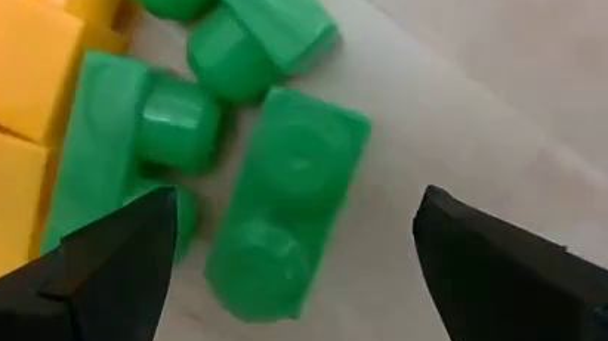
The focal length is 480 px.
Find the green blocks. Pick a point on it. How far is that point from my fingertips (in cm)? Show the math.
Where the fingertips would meet: at (298, 203), depth: about 10.9 cm
Green blocks: at (275, 201), depth: about 13.5 cm
Ahead = object depth - fingertip depth = 13.5 - 10.9 = 2.6 cm
Right of the fingertips: about -0.4 cm
Down from the fingertips: about 0.4 cm
Total distance = sqrt(ahead^2 + right^2 + down^2) = sqrt(2.6^2 + (-0.4)^2 + 0.4^2) = 2.7 cm
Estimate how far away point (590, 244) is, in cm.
14.7
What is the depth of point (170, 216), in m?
0.10
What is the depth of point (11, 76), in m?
0.14
